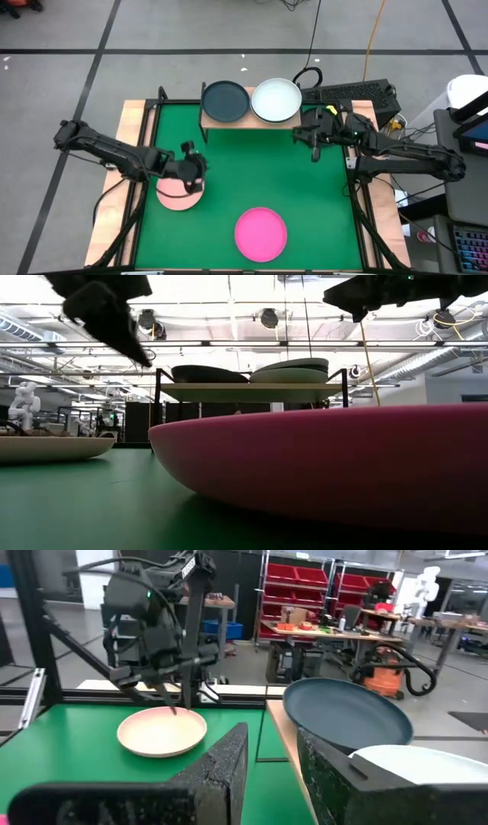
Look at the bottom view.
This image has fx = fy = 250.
- the dark grey plate located at <347, 713> depth value (inches): 16.0
- the dark grey plate located at <347, 713> left or right of hand: right
